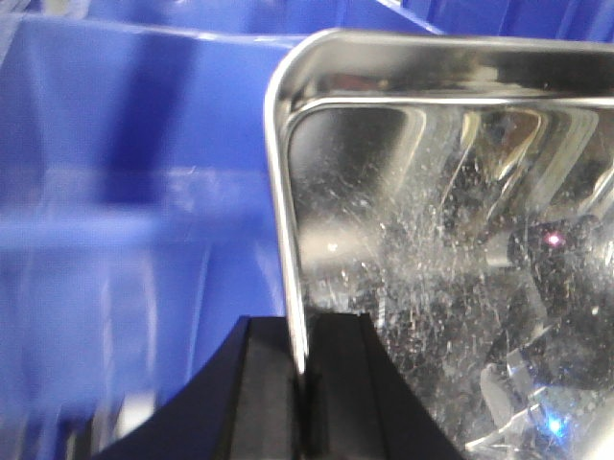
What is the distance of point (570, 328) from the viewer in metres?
0.188

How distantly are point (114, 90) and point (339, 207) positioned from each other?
427 millimetres

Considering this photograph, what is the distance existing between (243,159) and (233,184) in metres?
0.035

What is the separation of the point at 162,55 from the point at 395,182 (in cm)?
40.9

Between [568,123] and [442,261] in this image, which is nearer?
[442,261]

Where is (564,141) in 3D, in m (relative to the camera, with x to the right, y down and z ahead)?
(0.119, -0.030, 0.212)

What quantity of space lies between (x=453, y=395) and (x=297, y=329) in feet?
0.282

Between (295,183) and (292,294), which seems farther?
(295,183)

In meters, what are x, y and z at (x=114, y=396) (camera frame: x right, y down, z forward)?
(-0.126, 0.130, 0.330)

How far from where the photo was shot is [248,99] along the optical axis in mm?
543

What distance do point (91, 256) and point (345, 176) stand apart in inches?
5.97

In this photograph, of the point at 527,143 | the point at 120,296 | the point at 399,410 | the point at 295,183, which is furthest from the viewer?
the point at 120,296

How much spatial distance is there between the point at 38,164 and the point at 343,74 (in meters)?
0.451

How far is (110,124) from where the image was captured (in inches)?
20.89

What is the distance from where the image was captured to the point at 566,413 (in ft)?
0.591

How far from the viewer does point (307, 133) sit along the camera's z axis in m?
0.158

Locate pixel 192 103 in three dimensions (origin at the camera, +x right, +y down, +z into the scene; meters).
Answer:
(-0.118, -0.119, 0.539)

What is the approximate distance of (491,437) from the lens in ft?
0.527

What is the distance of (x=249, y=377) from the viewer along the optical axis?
84 millimetres

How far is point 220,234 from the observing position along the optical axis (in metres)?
0.255

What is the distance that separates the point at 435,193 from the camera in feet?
0.548

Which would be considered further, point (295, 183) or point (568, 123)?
point (568, 123)

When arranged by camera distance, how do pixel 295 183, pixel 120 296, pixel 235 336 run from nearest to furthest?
pixel 235 336 → pixel 295 183 → pixel 120 296
